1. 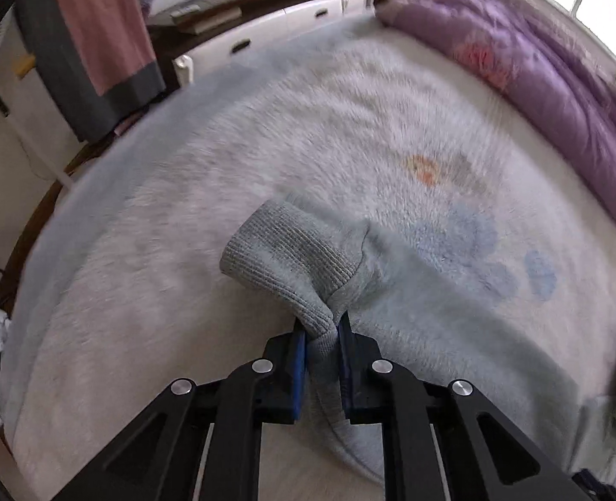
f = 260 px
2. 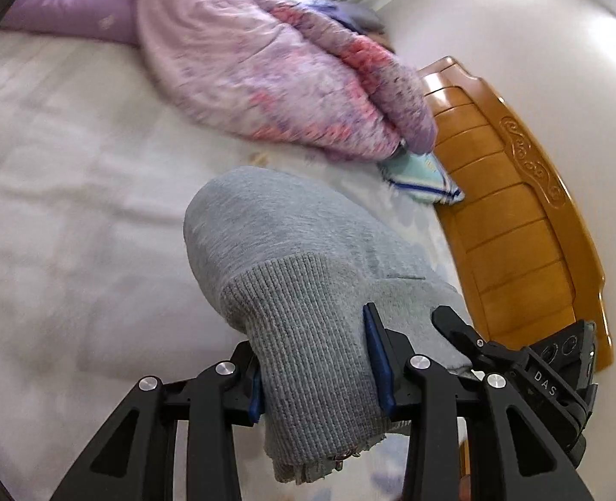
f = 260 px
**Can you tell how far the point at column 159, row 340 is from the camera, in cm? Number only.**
24.0

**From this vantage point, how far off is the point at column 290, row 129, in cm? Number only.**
48.5

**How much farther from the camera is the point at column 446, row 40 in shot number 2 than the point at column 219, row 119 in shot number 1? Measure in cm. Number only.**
110.8

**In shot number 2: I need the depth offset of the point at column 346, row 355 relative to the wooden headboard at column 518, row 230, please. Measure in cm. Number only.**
-67.1

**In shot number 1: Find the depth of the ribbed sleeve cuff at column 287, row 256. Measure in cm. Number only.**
11.4

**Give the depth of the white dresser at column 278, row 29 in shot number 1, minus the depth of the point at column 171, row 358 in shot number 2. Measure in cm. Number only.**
64.5

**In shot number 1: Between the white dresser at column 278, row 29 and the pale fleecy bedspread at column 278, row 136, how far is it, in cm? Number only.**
118.3

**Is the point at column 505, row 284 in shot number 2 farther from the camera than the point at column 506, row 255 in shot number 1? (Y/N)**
Y

